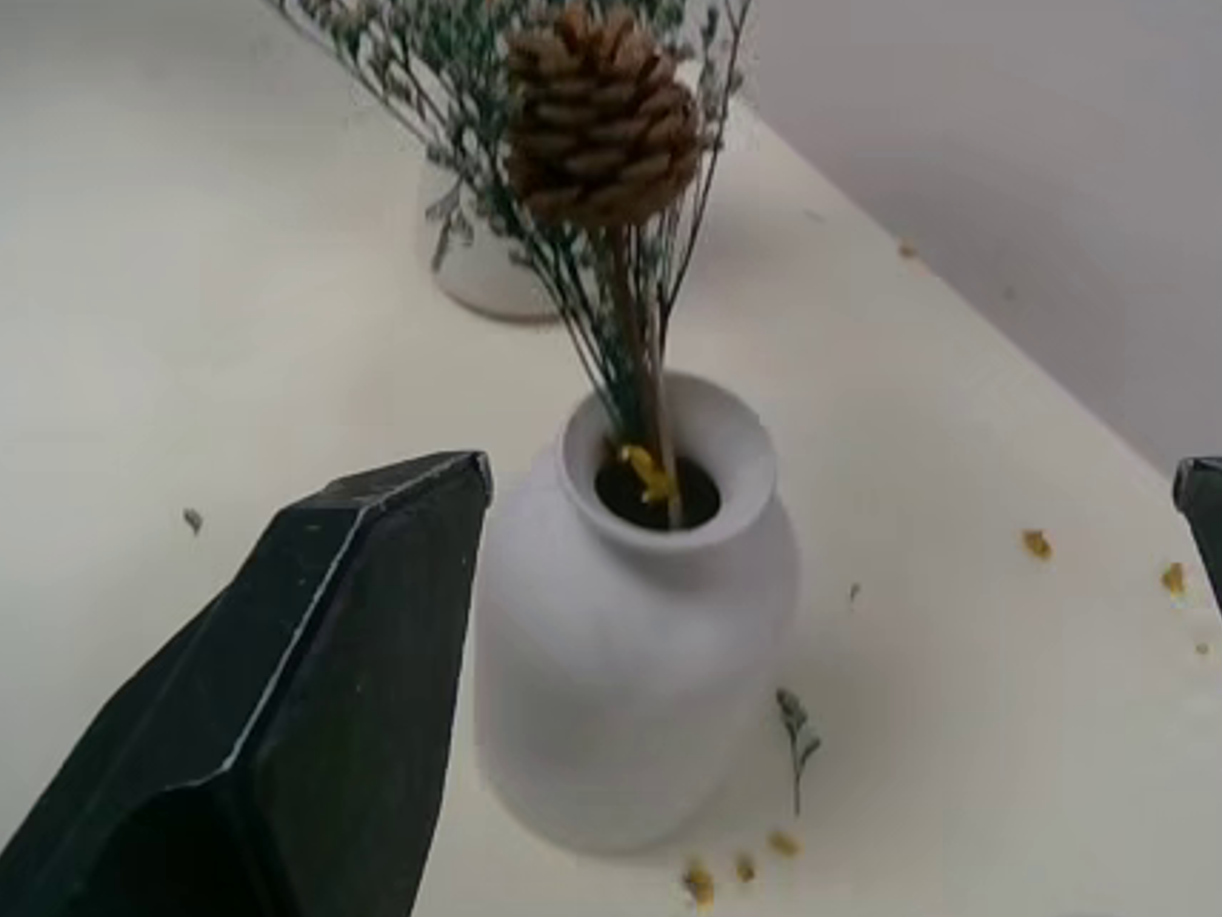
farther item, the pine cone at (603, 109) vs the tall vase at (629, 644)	the tall vase
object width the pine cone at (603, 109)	3.0 cm
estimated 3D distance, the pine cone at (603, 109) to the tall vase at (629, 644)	10.9 cm
